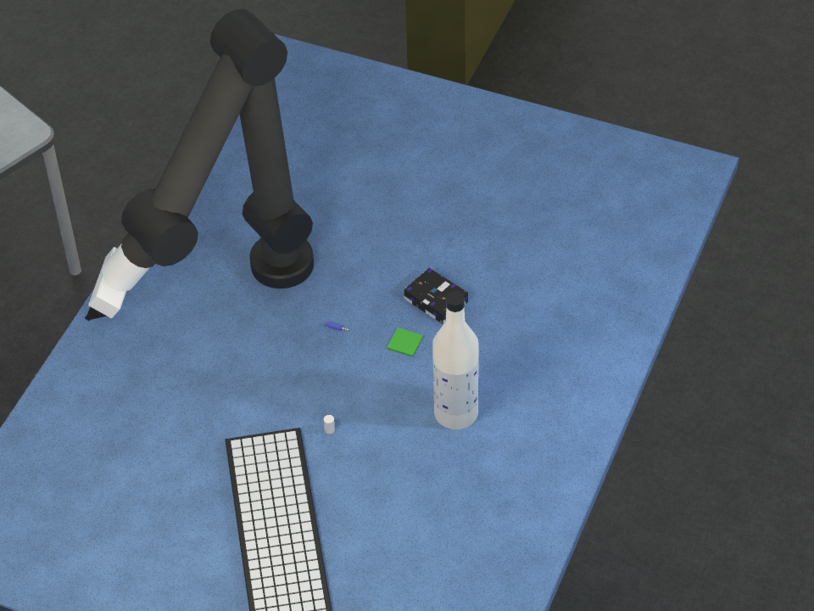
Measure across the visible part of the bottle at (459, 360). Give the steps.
Actual size ≈ 7.3 cm
Endpoints: (433, 360), (477, 360)
Size in pixels = 477 − 433 = 44 px
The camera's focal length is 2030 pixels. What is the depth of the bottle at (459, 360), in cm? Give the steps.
Distance from the camera = focal length × actual size ÷ size in pixels = 2030 × 7.3 ÷ 44 = 336.8 cm
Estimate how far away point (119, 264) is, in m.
3.35
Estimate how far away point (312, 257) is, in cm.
369.9
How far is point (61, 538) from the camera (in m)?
3.35
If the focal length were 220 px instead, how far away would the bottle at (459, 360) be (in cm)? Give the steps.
Distance from the camera = focal length × actual size ÷ size in pixels = 220 × 7.3 ÷ 44 = 36.5 cm
